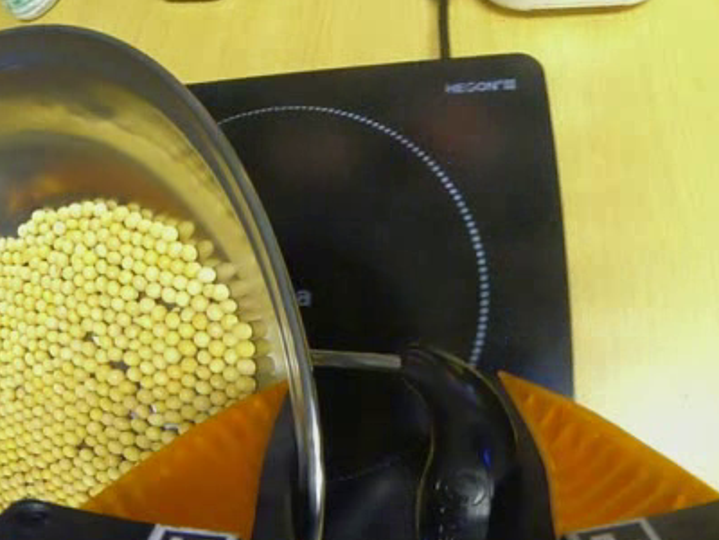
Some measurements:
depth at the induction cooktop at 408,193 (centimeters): 25.8
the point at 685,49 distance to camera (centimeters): 28.3
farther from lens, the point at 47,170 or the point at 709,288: point at 709,288
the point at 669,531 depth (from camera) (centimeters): 7.1
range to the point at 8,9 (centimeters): 43.9
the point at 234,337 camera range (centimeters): 18.3
